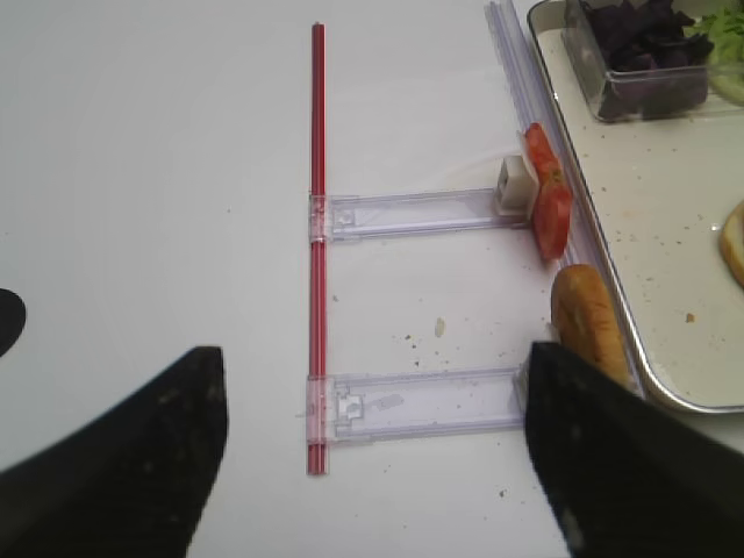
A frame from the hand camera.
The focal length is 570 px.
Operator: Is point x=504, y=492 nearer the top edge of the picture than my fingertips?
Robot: no
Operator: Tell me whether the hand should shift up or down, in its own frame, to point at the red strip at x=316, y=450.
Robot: down
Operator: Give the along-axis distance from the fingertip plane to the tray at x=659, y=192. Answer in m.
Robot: approx. 0.287 m
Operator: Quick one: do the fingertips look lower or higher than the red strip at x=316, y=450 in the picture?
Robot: higher
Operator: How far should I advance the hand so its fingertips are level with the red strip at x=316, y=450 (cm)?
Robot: approx. 15.4 cm
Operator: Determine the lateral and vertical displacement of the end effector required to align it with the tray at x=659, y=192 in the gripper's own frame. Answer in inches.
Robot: 8.0 in right and 1.5 in down
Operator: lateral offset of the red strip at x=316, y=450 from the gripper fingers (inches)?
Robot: 1.2 in left
